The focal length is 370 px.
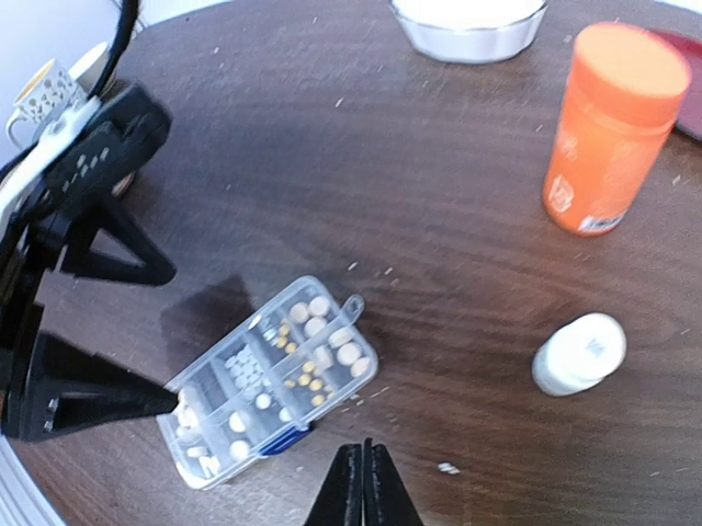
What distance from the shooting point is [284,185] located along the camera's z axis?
26.3 cm

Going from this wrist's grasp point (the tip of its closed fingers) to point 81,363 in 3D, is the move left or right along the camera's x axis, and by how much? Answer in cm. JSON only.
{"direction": "left", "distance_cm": 10.5}

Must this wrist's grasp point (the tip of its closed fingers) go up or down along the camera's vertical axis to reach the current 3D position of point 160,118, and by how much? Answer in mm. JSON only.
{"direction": "up", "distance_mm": 106}

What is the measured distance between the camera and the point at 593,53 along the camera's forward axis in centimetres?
11.1

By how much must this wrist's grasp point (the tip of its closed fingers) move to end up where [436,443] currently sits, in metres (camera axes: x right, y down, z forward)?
(0.037, 0.035, 0.073)

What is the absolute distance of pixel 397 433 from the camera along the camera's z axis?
17.2 centimetres

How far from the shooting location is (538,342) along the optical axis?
0.567 feet

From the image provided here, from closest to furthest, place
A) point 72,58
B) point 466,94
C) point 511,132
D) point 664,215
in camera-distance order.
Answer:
1. point 664,215
2. point 511,132
3. point 466,94
4. point 72,58

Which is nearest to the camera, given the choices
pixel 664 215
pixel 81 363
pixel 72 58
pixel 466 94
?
pixel 81 363

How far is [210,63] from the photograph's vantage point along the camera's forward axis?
1.307ft

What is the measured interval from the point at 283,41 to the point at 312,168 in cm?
21.9

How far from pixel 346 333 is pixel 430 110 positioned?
6.93 inches

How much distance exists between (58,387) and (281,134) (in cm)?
24.7

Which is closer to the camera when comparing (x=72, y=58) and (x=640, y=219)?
(x=640, y=219)

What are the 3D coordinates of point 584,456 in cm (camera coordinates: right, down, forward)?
(11.1, 9.6, 14.1)

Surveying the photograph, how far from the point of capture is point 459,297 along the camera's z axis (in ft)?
0.639

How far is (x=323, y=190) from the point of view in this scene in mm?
251

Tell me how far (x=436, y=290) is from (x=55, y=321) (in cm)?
34.7

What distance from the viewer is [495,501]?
0.144m

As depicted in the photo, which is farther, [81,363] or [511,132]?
[511,132]

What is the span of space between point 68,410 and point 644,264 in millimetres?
309

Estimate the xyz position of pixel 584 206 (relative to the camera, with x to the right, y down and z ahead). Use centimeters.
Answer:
(11.8, -2.8, 16.7)

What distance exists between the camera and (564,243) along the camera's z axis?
0.626 feet

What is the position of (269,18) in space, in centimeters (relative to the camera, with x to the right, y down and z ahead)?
(-11.6, -32.4, 41.6)

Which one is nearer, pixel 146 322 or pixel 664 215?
pixel 664 215

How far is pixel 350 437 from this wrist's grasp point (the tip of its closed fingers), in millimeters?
92
